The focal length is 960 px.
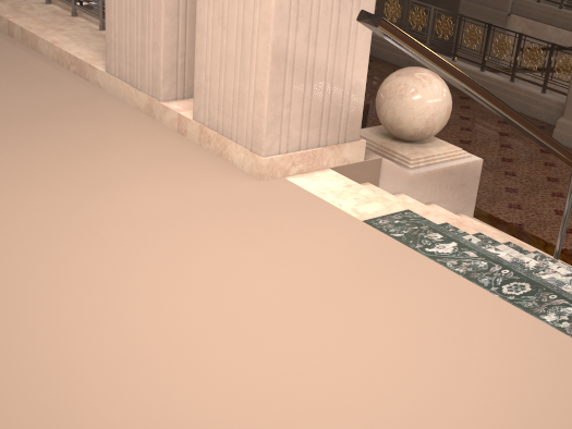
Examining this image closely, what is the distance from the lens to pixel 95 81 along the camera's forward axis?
657 cm

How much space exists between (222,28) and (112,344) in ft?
7.44

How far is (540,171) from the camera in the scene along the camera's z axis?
8678 millimetres

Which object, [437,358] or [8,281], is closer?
[437,358]

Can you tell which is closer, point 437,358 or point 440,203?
point 437,358

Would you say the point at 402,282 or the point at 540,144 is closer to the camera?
the point at 402,282

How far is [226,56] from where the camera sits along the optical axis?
5.32 meters

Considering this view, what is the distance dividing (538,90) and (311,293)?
6.91 metres

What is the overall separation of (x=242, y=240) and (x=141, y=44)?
6.61 feet

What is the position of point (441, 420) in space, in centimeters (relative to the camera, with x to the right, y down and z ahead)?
(54, 72, 328)

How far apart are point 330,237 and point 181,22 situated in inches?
76.0

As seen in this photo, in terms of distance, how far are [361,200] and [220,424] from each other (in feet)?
7.06

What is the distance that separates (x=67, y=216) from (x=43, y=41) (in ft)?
9.38

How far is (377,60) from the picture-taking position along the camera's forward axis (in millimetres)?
11901

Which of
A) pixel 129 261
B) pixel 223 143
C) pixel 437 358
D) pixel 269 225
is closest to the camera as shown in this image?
pixel 437 358

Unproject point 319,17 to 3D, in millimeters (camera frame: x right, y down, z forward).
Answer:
(181, -1024, 5114)

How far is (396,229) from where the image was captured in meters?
4.78

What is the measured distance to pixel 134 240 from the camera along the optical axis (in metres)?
4.44

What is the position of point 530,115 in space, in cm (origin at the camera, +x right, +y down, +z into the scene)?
(262, -106, 1027)

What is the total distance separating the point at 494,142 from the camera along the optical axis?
9349 millimetres

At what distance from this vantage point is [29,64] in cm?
690

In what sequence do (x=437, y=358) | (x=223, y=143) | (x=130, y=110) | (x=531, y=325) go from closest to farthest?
1. (x=437, y=358)
2. (x=531, y=325)
3. (x=223, y=143)
4. (x=130, y=110)

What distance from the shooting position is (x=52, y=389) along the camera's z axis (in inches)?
130
